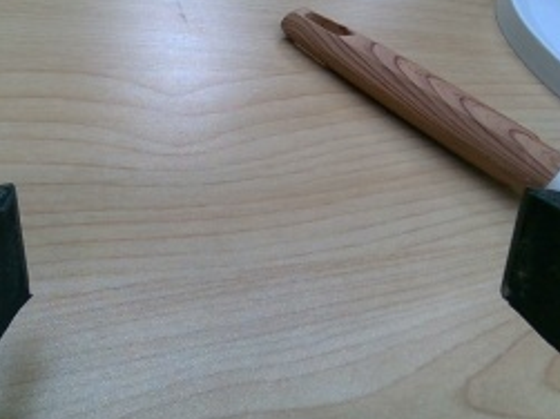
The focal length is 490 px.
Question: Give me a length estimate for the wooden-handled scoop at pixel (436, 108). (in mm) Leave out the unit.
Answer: 117

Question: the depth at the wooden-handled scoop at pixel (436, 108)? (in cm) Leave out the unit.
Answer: 17.7

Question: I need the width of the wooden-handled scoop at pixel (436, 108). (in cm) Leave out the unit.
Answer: 1.8

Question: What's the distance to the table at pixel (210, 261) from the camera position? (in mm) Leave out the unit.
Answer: 134

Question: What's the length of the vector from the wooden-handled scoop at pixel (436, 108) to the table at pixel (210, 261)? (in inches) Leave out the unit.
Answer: 4.2

